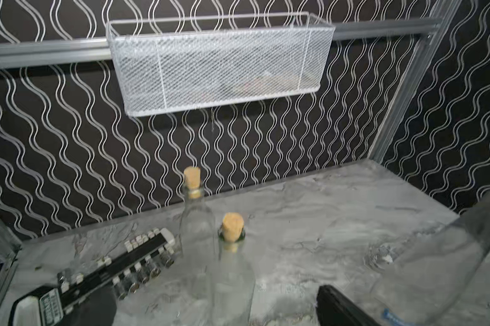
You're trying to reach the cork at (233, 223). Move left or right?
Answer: Right.
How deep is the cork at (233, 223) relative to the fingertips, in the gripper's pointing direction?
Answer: 113mm.
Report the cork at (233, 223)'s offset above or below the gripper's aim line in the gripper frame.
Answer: 48mm down.
